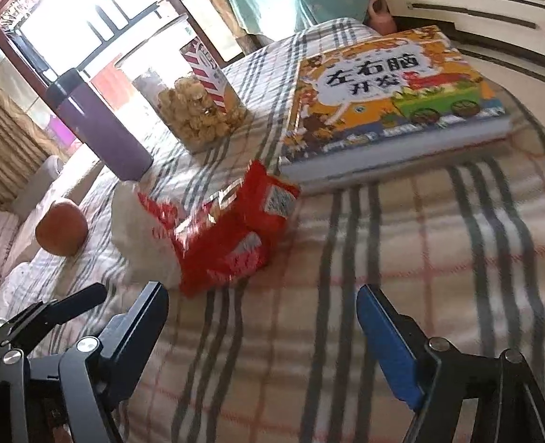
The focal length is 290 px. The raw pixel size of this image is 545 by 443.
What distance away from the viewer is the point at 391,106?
0.176m

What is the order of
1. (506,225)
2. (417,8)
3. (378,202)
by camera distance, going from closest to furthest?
1. (506,225)
2. (378,202)
3. (417,8)

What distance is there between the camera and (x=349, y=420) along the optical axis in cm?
10.1

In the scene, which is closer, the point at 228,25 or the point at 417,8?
the point at 417,8

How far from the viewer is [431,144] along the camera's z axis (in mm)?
152

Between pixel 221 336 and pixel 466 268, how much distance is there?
0.451 ft

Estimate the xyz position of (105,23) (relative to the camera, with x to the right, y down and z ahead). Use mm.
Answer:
(-1949, -2317, 2400)

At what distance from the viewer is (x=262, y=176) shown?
0.541ft

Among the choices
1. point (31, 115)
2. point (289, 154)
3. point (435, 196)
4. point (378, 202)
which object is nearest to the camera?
point (435, 196)

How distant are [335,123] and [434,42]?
0.139 metres

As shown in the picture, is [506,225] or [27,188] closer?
[506,225]

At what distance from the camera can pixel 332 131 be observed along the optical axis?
190 mm

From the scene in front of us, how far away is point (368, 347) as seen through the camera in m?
0.117

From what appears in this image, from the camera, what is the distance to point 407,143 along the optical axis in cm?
15.8

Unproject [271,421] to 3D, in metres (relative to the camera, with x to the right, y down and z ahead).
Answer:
(0.000, 0.097, 0.117)

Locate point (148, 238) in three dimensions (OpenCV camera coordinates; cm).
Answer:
(-7.7, 1.1, 16.9)

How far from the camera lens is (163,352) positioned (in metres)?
0.173

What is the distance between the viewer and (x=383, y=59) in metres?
0.215

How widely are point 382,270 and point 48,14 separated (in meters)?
3.973

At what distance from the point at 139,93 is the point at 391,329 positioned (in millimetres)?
334

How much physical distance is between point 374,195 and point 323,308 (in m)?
0.077

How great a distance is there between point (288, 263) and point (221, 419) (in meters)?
0.098

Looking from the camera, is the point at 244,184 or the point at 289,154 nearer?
the point at 244,184
